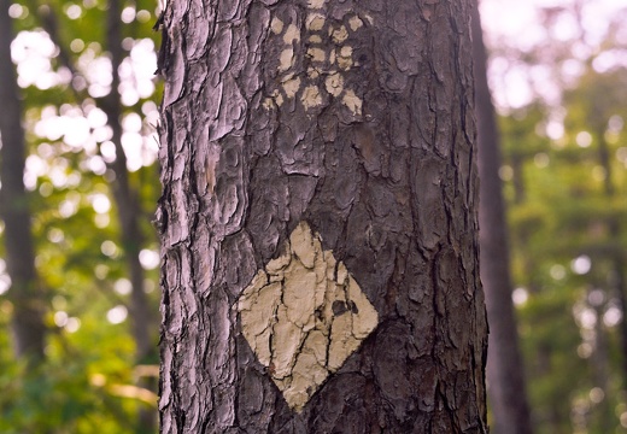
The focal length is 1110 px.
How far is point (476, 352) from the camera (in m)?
1.091
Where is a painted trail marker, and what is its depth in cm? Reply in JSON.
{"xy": [305, 316], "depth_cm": 101.3}
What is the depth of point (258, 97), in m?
1.030
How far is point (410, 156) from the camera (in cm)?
103.2
